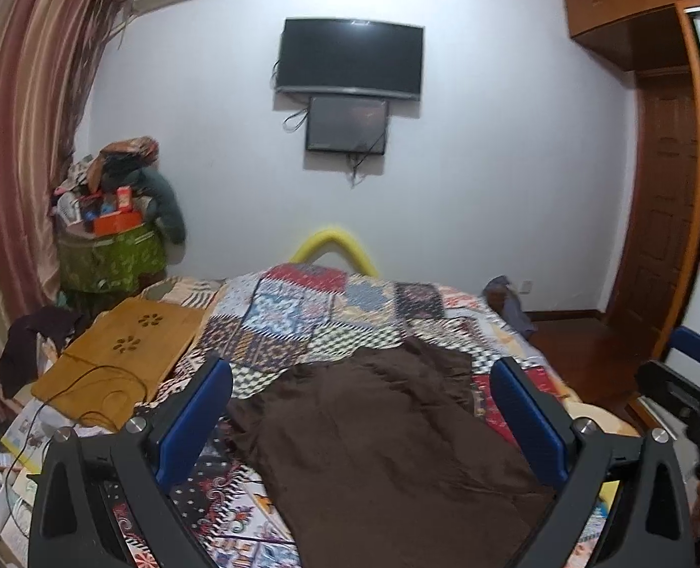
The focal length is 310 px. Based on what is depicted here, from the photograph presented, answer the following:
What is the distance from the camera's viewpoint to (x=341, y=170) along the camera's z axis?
1.512m

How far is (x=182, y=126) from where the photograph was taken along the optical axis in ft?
4.492

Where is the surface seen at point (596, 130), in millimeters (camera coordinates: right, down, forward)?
(1668, -1030, 1398)

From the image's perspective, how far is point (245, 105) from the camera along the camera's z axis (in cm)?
135.7

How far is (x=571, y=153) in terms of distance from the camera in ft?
4.824

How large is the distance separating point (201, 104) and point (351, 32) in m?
0.878

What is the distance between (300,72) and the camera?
4.098ft

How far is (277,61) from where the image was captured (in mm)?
1270

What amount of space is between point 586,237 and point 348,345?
1.994 m

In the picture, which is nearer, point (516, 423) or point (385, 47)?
point (516, 423)

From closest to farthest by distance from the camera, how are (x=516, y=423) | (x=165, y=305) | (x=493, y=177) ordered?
1. (x=516, y=423)
2. (x=165, y=305)
3. (x=493, y=177)

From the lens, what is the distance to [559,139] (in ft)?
4.715

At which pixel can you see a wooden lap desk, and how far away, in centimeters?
(124, 350), 59.7 centimeters

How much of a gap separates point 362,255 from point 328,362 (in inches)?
44.72

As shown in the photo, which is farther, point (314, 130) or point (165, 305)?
point (314, 130)

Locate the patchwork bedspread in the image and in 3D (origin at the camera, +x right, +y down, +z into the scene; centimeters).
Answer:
(300, 320), at (-12.5, 9.2, 76.6)

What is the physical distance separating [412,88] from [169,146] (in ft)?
4.429

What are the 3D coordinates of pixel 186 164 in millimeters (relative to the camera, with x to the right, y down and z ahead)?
(-911, -653, 1450)

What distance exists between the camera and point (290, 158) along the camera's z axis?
1.480 m
